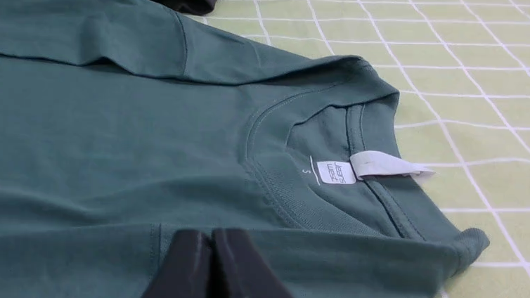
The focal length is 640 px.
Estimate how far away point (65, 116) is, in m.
0.403
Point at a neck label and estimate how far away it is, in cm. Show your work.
Position in the image: (392, 166)
Edges: (350, 163), (422, 165)
Apparent span = √((422 − 350)² + (165 − 163)²) = 72 px
True span ≈ 4.3 cm
Distance from the camera = focal length × true span ÷ apparent span = 640 × 4.3 ÷ 72 = 38.2 cm
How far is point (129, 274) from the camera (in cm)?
30.0
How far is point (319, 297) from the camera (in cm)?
29.5
